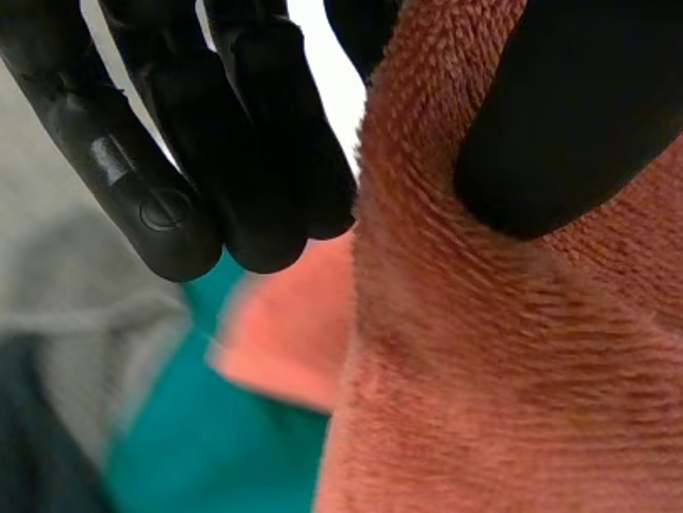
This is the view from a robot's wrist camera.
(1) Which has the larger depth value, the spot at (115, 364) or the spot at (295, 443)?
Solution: the spot at (115, 364)
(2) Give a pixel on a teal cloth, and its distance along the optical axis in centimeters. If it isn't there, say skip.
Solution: (219, 493), 27 centimeters
